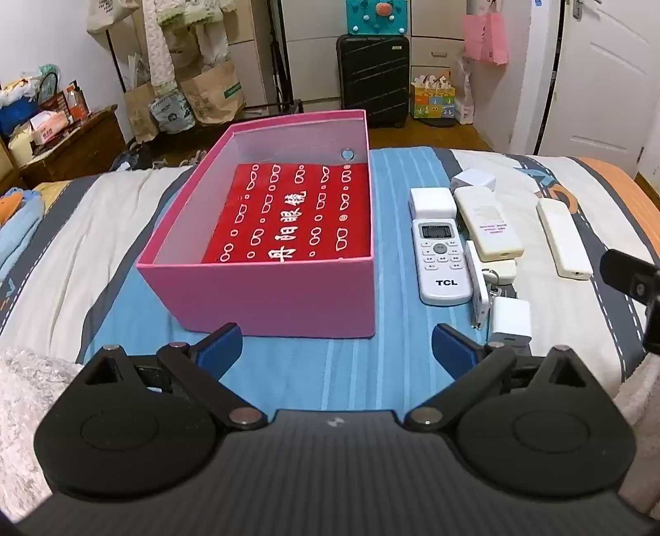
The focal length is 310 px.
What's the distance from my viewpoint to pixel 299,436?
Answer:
about 55 millimeters
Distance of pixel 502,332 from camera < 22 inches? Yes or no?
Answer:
yes
